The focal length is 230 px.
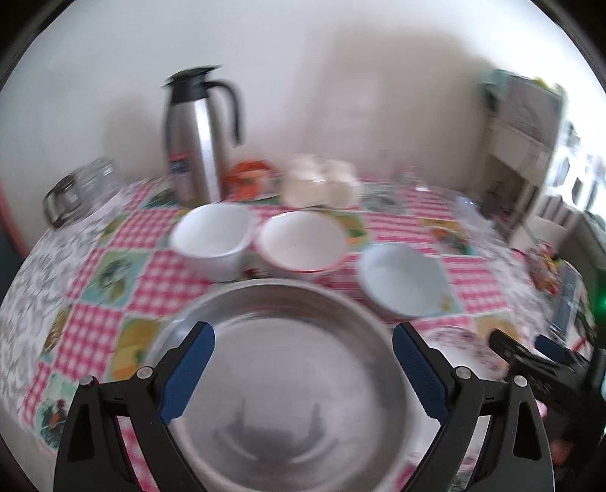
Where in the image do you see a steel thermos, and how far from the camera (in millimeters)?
(197, 136), 341 millimeters

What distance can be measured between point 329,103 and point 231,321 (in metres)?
0.532

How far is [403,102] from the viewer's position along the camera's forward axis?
463mm

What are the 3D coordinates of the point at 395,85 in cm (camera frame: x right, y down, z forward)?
(23.7, -44.3, 43.1)

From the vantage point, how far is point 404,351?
0.097 m

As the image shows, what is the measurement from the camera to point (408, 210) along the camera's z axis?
490 mm

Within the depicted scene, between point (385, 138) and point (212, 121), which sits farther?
point (385, 138)

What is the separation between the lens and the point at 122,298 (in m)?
0.263

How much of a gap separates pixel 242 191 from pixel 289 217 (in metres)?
0.152

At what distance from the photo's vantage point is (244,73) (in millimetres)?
404

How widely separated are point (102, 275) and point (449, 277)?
1.954 feet

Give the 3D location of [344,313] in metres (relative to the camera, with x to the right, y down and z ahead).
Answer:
(0.043, 0.054, 0.229)

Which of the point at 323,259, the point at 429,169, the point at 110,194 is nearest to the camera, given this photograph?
the point at 323,259

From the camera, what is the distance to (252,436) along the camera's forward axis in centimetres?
15.7

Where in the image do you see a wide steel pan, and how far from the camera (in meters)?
[287, 378], 0.205 meters

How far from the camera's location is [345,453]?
143mm

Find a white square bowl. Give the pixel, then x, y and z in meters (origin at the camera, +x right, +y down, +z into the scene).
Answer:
[210, 238], at (-0.143, -0.035, 0.346)

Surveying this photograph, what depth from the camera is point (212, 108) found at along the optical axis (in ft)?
1.092

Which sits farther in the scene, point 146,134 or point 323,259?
point 146,134

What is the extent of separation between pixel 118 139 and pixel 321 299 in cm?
71.6

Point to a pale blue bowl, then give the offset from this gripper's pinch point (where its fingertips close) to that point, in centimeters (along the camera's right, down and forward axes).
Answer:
[403, 278], offset (14.0, -1.0, 16.6)
